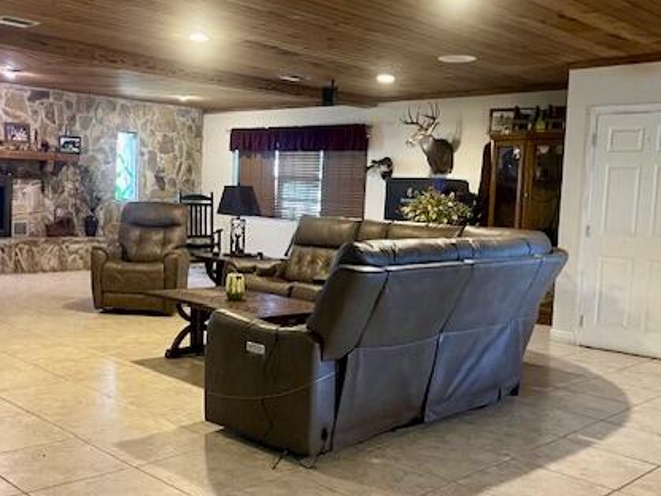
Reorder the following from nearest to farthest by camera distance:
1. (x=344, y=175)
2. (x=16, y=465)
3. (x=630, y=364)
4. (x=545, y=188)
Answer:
1. (x=16, y=465)
2. (x=630, y=364)
3. (x=545, y=188)
4. (x=344, y=175)

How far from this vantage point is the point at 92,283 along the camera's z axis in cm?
664

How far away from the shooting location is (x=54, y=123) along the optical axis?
9356 millimetres

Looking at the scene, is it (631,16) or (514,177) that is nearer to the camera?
(631,16)

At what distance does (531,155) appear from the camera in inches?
277

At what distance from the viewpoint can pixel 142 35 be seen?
5571 millimetres

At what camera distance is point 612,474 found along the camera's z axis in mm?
3353

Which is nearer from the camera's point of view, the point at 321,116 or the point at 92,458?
the point at 92,458

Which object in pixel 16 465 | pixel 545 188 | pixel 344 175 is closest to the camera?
pixel 16 465

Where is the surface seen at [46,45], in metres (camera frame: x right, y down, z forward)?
(-2.28, -1.63, 5.84)

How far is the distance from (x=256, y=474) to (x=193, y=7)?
2.91 meters

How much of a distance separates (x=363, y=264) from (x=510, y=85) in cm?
501

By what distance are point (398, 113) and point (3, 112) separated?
4796 millimetres

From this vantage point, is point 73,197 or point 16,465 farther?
point 73,197

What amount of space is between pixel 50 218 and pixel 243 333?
6.89m

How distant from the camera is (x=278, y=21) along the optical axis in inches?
193

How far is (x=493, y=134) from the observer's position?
7243 mm

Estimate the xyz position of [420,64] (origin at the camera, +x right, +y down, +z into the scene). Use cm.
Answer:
(77, -157, 640)

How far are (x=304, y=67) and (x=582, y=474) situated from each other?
459cm

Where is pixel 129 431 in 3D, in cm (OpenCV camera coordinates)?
(-98, 89, 355)

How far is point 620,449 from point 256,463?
179 centimetres

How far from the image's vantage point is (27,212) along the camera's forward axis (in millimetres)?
9194

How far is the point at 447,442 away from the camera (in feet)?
12.0
